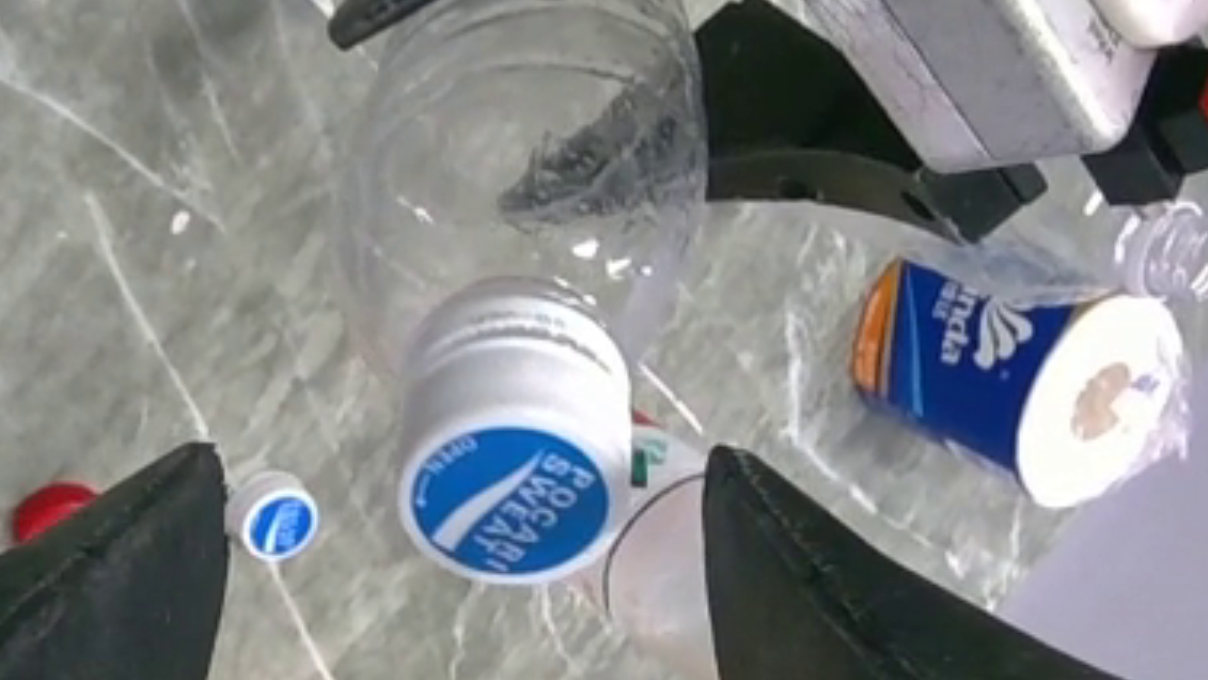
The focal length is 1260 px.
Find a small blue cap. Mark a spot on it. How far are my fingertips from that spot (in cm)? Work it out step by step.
Where the fingertips would meet: pixel (459, 477), depth ≈ 14.9 cm
Small blue cap: pixel (270, 514), depth ≈ 46.3 cm
Forward = object depth - fingertip depth = 46.3 - 14.9 = 31.4 cm
Right of the fingertips ≈ -8.0 cm
Down from the fingertips ≈ 5.3 cm
Total distance = √(forward² + right² + down²) = √(31.4² + (-8.0)² + 5.3²) = 32.8 cm
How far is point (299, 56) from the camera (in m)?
0.420
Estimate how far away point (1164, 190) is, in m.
0.153
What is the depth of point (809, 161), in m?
0.236
